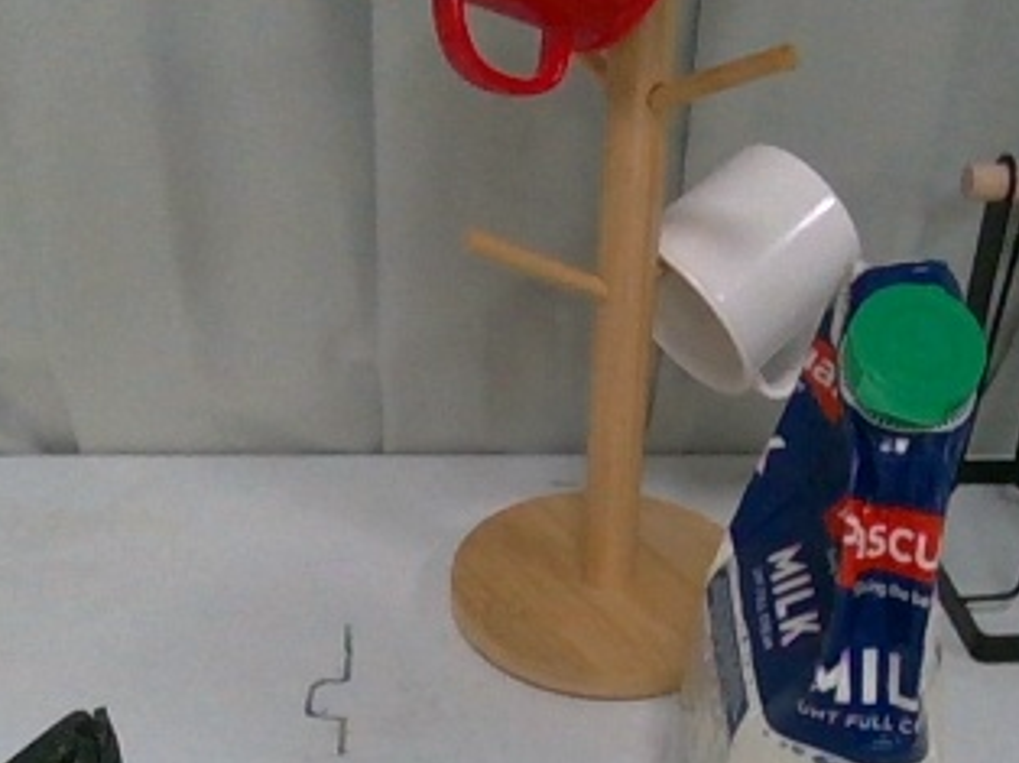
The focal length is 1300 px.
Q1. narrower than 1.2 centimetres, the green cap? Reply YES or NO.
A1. NO

